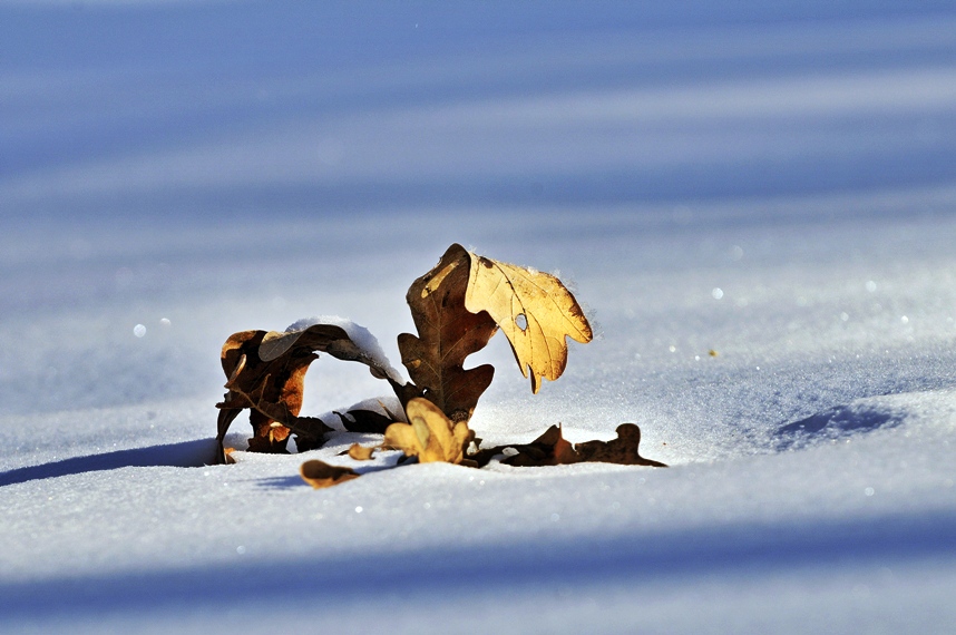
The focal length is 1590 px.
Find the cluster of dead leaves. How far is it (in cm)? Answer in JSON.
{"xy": [432, 371], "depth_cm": 63.2}
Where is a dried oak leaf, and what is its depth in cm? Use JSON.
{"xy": [447, 338], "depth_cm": 63.0}
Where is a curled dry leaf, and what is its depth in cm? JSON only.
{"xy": [282, 382], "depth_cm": 65.9}
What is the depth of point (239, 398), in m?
0.64
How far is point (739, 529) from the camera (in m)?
0.45
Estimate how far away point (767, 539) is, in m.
0.45
